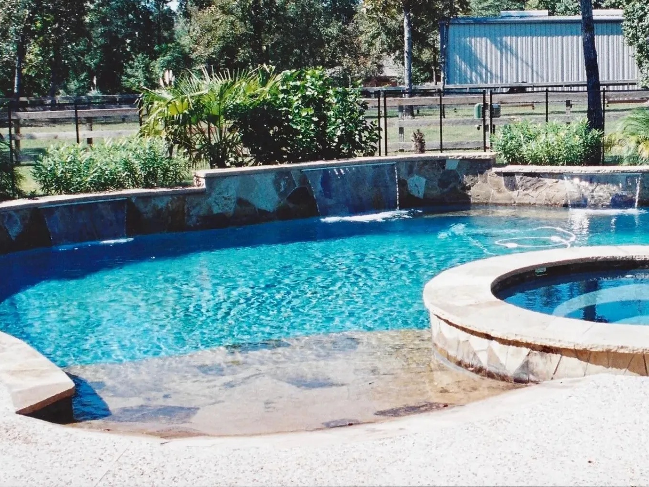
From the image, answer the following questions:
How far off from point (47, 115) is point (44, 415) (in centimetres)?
1433

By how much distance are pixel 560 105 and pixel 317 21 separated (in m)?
9.76

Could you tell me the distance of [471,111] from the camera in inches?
1218

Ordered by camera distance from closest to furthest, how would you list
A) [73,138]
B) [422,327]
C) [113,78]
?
[422,327] < [73,138] < [113,78]

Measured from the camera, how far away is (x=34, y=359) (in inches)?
262

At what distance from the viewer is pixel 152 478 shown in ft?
15.0

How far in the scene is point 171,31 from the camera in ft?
158

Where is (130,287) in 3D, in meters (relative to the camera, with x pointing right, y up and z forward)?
(-2.22, -0.51, 10.40)

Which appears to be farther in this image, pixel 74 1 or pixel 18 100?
pixel 74 1

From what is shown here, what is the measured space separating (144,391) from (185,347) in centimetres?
116

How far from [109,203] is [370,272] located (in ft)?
15.4

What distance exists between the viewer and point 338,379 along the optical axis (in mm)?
7089

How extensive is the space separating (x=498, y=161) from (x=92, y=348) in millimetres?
10448

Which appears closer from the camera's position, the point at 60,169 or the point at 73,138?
the point at 60,169

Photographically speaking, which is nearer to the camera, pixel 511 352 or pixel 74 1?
pixel 511 352

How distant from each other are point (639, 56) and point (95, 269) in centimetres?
2520

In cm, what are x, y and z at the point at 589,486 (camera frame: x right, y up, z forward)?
(128, -117, 428)

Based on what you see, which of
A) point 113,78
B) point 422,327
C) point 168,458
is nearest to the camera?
point 168,458

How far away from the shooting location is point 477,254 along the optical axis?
1130 cm

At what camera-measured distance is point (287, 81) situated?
15635 mm

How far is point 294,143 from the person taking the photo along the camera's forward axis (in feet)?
50.5

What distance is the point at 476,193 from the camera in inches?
616

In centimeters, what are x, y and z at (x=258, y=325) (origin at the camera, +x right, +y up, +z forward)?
(-64, -79, 874)
